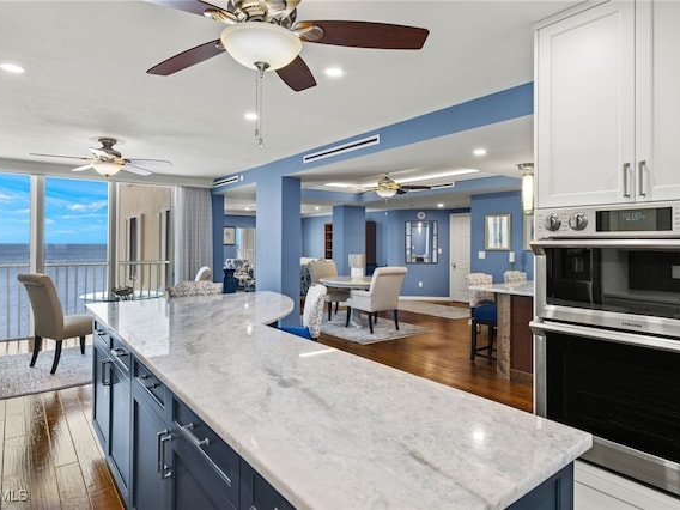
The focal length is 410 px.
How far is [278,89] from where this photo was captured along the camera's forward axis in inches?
116

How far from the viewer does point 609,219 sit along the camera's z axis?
181 centimetres

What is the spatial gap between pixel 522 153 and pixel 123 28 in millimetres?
3612

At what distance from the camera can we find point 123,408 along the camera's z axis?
2.00 m

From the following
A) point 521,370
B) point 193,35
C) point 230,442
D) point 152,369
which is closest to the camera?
point 230,442

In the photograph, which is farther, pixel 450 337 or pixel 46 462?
pixel 450 337

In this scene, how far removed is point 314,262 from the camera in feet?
25.8

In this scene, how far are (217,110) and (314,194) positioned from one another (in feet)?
15.3

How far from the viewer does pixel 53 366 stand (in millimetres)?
4082

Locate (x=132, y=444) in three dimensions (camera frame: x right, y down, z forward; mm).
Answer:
(-933, 852, 1812)

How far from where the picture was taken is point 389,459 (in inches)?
33.9

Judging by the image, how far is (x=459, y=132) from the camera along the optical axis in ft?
10.8

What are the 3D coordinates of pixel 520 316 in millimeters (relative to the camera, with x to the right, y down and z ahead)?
(1722, 592, 3983)

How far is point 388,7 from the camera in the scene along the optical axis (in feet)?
6.46

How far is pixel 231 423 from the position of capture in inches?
39.9

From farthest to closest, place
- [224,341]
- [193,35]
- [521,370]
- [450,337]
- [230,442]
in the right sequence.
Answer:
[450,337] → [521,370] → [193,35] → [224,341] → [230,442]

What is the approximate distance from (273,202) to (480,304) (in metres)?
2.93

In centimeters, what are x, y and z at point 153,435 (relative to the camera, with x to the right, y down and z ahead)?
(-73, 70, 158)

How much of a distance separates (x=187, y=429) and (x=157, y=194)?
7370mm

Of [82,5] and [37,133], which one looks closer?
[82,5]

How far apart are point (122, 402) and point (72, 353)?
356 cm

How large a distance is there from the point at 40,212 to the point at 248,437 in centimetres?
609
